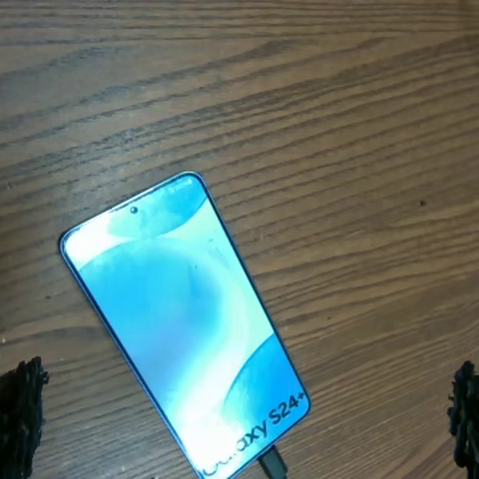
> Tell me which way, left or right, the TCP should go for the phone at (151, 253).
left
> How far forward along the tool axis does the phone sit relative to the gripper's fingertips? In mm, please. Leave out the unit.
115
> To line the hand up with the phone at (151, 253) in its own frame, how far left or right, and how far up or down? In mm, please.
48 left and 26 down
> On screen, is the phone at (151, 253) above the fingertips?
yes
